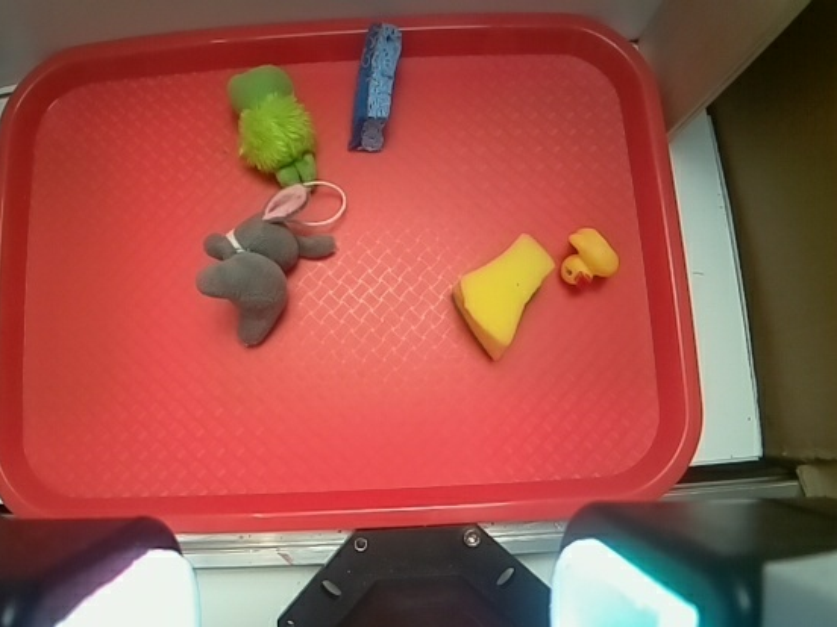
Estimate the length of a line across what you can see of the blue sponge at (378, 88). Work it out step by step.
True size ≈ 2.1 cm
Edge pixels: (357, 84), (393, 91)
Size in pixels = √((393 − 357)² + (91 − 84)²) = 37 px
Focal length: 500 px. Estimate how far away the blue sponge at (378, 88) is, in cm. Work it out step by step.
Depth = focal length × true size / size in pixels = 500 × 2.1 / 37 = 28.4 cm
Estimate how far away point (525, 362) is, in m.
0.288
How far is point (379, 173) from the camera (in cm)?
30.1
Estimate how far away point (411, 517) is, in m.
0.268
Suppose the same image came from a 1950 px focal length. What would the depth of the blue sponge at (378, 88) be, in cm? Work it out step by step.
Depth = focal length × true size / size in pixels = 1950 × 2.1 / 37 = 110.7 cm
